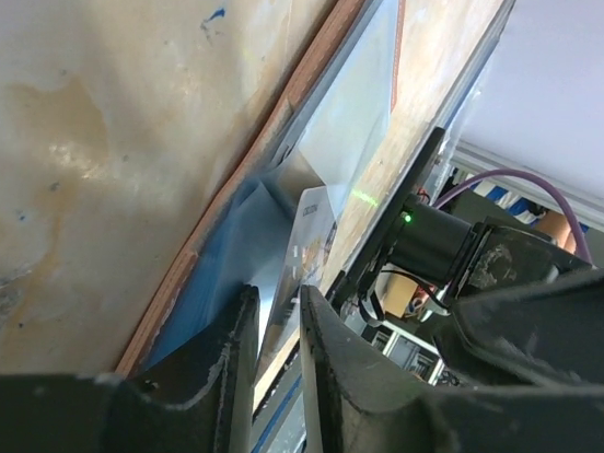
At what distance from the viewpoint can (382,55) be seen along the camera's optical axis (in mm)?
149

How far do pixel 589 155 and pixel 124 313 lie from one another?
71.8 centimetres

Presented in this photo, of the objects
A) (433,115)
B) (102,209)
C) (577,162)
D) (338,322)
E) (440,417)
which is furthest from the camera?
(577,162)

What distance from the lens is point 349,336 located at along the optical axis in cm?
10.1

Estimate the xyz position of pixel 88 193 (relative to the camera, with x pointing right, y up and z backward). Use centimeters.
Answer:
(-3.3, 0.5, -7.2)

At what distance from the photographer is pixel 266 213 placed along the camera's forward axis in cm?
12.8

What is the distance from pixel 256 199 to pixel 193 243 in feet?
0.067

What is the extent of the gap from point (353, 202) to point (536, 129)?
517 millimetres

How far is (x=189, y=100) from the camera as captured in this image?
0.085m

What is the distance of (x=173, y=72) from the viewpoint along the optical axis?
77mm

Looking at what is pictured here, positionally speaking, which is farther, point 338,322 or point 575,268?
point 575,268

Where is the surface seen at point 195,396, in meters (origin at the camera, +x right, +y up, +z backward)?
(-0.015, -0.024, -0.066)

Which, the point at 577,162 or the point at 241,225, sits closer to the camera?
the point at 241,225

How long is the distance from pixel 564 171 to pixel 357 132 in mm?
653

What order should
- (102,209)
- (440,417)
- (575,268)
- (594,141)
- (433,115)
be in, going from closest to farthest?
1. (440,417)
2. (102,209)
3. (575,268)
4. (433,115)
5. (594,141)

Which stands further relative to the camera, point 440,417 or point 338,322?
point 338,322

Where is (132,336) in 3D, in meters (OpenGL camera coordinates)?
(-0.039, -0.025, -0.107)

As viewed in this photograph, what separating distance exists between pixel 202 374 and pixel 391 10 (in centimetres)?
11.4

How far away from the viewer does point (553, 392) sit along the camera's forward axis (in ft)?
0.113

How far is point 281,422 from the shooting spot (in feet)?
1.321

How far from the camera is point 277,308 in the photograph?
0.484 ft

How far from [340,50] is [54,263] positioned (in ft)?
0.282

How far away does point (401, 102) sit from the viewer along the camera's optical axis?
25.2cm
